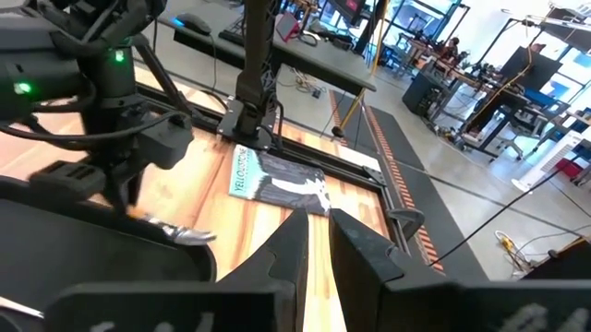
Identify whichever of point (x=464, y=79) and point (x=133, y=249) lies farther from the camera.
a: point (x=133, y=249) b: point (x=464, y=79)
b: point (x=464, y=79)
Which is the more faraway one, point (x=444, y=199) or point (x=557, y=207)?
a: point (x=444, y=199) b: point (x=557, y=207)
b: point (x=557, y=207)
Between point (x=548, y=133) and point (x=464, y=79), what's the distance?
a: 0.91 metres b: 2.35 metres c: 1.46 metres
c: 1.46 metres
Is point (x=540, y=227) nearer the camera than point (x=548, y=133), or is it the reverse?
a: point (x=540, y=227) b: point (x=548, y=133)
a: point (x=540, y=227)
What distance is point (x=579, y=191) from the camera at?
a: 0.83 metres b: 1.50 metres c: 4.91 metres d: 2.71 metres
c: 4.91 metres
